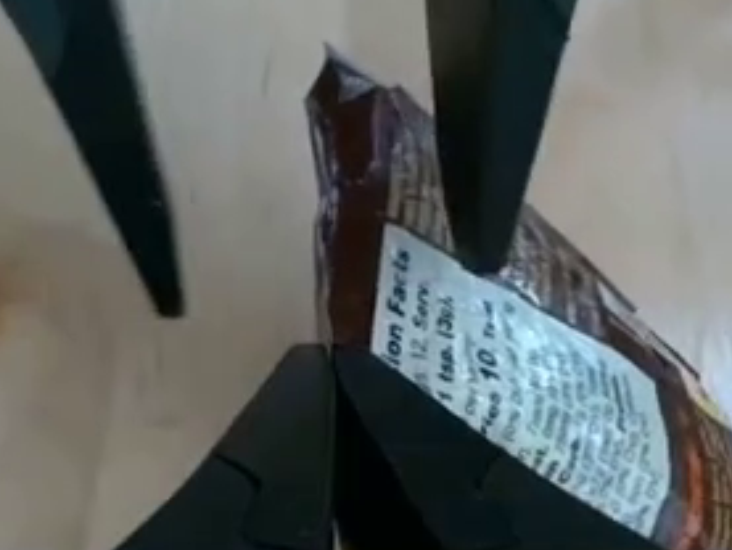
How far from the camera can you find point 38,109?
17.0 cm

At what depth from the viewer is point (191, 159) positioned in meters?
0.181

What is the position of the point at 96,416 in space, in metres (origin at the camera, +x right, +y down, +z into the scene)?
(-0.049, 0.026, 0.152)

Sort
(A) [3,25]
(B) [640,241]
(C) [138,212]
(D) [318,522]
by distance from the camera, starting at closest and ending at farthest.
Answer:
1. (D) [318,522]
2. (C) [138,212]
3. (A) [3,25]
4. (B) [640,241]

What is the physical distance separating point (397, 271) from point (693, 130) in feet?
0.501

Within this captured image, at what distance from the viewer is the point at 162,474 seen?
153 millimetres

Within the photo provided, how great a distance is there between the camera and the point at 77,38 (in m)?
0.099

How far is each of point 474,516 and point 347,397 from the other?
26 mm

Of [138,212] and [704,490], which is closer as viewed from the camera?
[138,212]

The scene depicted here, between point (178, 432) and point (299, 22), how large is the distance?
10.6cm

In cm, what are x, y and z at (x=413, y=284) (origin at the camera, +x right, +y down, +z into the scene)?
(0.6, 0.1, 12.7)

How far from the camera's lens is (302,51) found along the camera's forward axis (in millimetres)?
204

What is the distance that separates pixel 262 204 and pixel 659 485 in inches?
3.62

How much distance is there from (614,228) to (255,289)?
96 millimetres

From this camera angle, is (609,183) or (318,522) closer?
(318,522)

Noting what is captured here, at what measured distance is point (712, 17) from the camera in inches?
10.75

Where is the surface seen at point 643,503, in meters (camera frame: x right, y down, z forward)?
(0.041, 0.034, 0.138)

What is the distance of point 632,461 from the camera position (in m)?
0.139

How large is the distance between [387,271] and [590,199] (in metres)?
0.111

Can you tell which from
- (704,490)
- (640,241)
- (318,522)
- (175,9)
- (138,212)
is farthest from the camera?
(640,241)

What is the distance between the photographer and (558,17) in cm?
11.1

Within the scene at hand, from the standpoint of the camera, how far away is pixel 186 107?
18.5 cm
